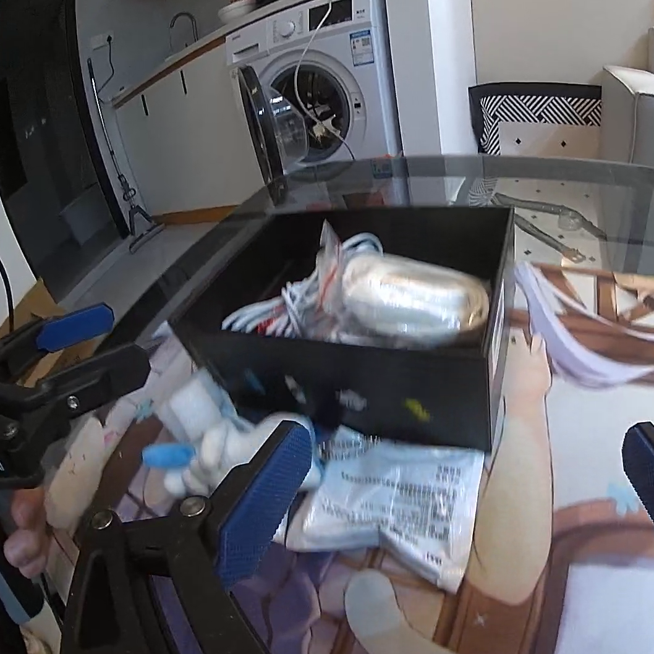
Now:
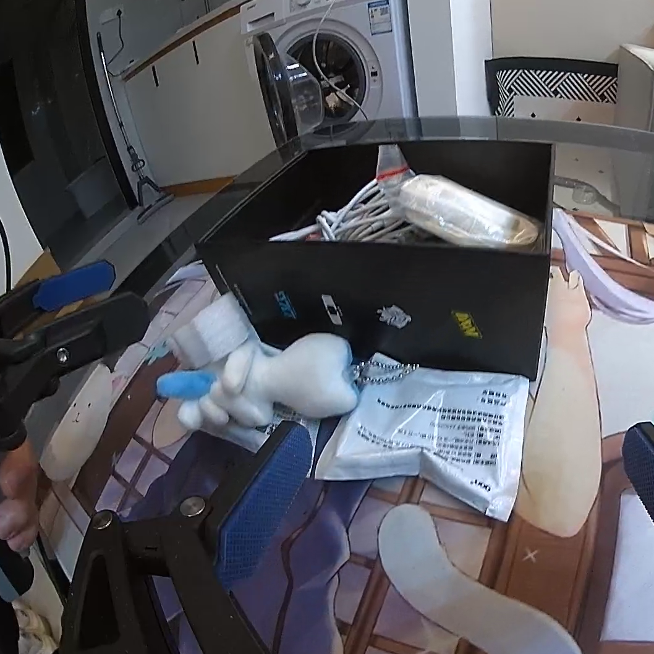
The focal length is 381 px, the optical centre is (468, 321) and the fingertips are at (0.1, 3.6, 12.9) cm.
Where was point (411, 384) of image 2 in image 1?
[372, 457]
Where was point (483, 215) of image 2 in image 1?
[431, 302]
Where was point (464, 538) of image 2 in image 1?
[420, 602]
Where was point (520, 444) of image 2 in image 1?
[472, 518]
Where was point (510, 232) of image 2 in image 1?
[463, 313]
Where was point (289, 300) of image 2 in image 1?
[257, 377]
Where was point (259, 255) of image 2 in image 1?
[224, 339]
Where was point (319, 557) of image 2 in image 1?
[294, 613]
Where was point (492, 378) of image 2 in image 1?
[448, 453]
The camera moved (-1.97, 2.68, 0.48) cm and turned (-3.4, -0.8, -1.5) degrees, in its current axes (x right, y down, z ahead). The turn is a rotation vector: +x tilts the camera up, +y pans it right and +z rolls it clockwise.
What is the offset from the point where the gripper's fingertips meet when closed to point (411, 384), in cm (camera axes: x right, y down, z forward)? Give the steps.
In image 1: (372, 457)
Lens distortion: too large to triangulate
Depth by eye ≈ 17.4 cm
Right of the camera = (x - centre x) × depth / focal length = (411 - 468) × 17.4 / 381 = -2.6 cm
Down from the camera = (y - centre y) × depth / focal length = (384 - 321) × 17.4 / 381 = 2.9 cm
From the fingertips = (right, down, depth) - fingertips = (-2.6, 2.9, 17.4) - (0.1, 3.6, 12.9) = (-2.7, -0.7, 4.5) cm
Between the fingers? no
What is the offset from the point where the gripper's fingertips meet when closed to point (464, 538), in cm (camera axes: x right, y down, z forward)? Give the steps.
In image 1: (420, 602)
Lens distortion: too large to triangulate
Depth by eye ≈ 12.9 cm
Right of the camera ≈ -0.1 cm
Down from the camera ≈ 8.3 cm
From the fingertips = (right, down, depth) - fingertips = (-0.1, 8.3, 12.9) - (0.1, 3.6, 12.9) = (-0.2, 4.7, 0.0) cm
Between the fingers? no
